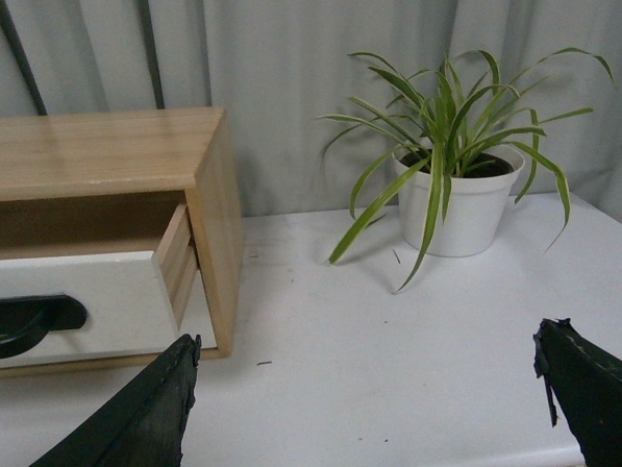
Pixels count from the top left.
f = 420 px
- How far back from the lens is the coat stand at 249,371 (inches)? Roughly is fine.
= no coat stand in this image
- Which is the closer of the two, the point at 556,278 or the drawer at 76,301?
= drawer at 76,301
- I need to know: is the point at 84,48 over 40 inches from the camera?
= no
